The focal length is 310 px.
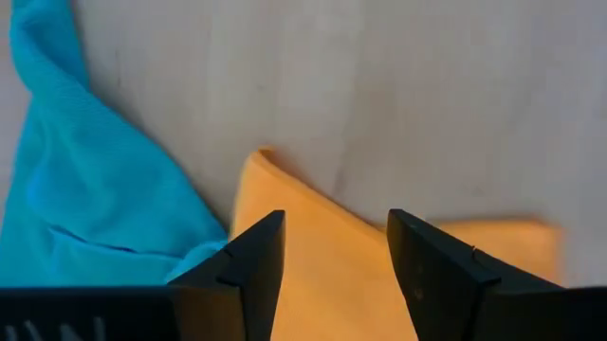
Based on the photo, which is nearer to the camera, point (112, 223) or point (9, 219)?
point (112, 223)

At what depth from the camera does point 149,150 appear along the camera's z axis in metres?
0.203

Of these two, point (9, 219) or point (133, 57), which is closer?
point (133, 57)

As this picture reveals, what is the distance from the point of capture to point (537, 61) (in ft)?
0.545

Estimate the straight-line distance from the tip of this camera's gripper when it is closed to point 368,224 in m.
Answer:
0.096

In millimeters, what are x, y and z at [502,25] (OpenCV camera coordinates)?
(107, -81, 165)

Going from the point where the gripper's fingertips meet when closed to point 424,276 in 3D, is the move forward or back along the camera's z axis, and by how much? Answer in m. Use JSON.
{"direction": "back", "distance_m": 0.035}

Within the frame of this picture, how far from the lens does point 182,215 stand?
20.7 centimetres

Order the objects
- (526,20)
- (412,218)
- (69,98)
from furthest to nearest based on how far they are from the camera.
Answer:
(69,98)
(526,20)
(412,218)

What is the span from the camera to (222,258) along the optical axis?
0.225ft

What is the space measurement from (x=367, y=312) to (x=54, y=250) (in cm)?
22.9

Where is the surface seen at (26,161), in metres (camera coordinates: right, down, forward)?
(-0.212, -0.009, 0.230)

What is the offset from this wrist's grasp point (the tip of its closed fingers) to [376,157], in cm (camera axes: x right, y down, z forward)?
(3.4, -2.9, 8.3)

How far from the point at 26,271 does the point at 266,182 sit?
22.7 cm

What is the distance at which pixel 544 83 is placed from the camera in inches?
6.62

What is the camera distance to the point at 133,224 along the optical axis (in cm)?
20.5

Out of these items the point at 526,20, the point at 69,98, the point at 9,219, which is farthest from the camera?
the point at 9,219

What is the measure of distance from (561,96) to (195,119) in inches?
8.64

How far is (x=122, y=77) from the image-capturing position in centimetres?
20.9

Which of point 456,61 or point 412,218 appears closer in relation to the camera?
point 412,218

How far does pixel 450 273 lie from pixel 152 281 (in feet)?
0.702

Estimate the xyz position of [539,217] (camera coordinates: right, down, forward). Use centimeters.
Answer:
(14.2, 2.7, 18.5)

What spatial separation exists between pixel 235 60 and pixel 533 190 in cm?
19.9

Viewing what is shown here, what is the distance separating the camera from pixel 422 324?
0.077 metres

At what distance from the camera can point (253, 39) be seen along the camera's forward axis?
188 millimetres

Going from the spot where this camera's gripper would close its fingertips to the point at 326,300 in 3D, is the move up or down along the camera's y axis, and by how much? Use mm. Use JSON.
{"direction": "down", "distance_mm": 57}

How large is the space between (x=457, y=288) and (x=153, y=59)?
0.712 ft
